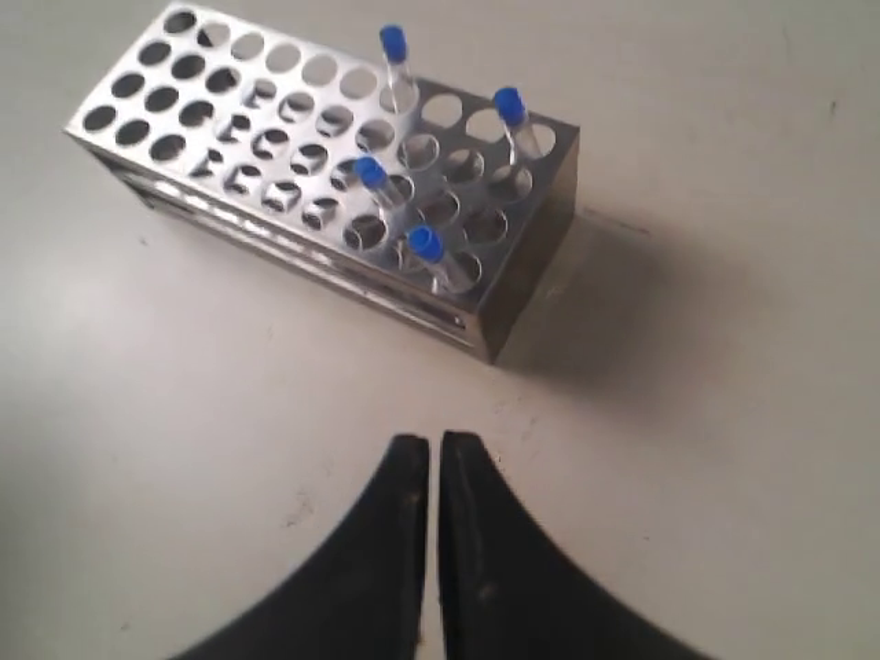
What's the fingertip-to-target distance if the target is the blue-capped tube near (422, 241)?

about 182 mm

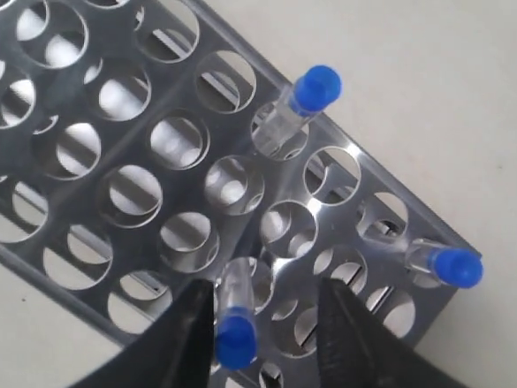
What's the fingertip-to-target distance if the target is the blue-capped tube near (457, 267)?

about 66 mm

